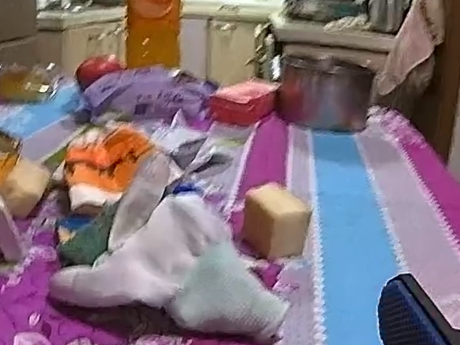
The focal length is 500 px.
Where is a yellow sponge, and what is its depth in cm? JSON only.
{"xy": [278, 218], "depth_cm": 32.6}
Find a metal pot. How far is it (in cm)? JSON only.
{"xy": [323, 93], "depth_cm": 64.5}
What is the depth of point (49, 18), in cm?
187.3
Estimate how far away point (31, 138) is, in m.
0.572
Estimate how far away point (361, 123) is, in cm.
66.2
